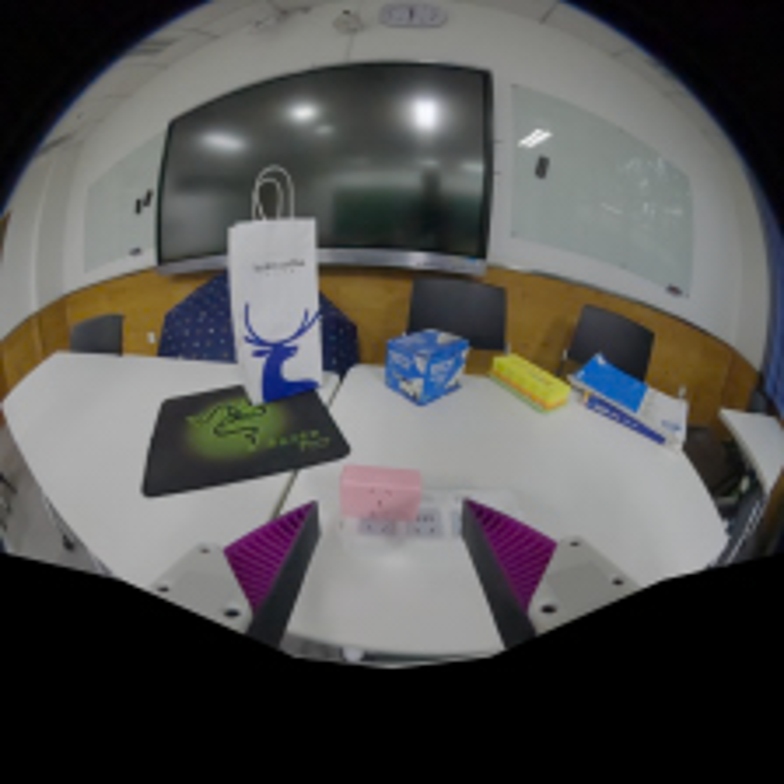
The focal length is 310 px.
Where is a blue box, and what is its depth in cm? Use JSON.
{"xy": [425, 365], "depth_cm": 46.5}
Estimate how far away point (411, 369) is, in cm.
48.9
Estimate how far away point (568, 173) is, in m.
1.049
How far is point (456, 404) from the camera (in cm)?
51.6
